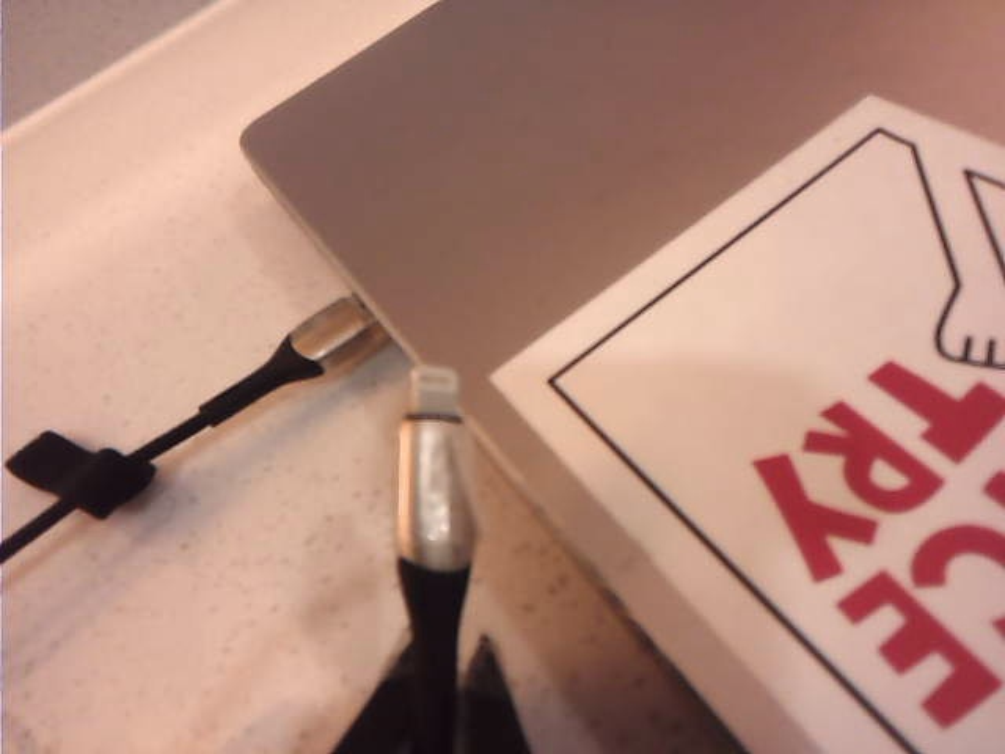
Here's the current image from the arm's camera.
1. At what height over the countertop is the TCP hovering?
2.3cm.
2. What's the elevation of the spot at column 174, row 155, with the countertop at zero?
0.0cm.
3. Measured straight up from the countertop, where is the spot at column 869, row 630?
2.2cm.
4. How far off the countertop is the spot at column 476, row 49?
2.2cm.
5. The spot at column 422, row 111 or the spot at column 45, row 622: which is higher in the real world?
The spot at column 422, row 111.
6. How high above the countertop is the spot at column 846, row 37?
2.2cm.
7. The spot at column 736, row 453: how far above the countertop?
2.2cm.
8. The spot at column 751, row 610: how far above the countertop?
2.2cm.
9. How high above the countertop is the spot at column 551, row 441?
2.2cm.
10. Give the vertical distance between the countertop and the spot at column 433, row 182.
2.2cm.
